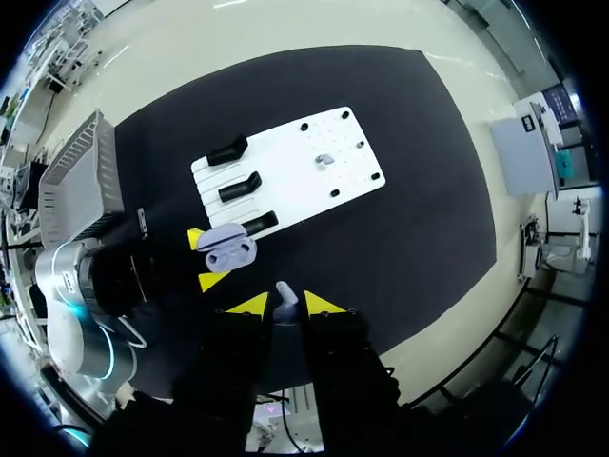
sensor-to-surface at 346,202 distance (centimeters):
31.7
depth reading for the surface at 346,91 (centimeters):
31.9
depth to the surface at 302,220 (centimeters):
30.8
the surface at 387,189 observed depth (centimeters):
32.2
the surface at 247,95 camera depth (centimeters):
30.8
range to the surface at 352,209 (centimeters):
31.8
the surface at 247,95 to the surface at 302,220 dist (centimeters):
24.7
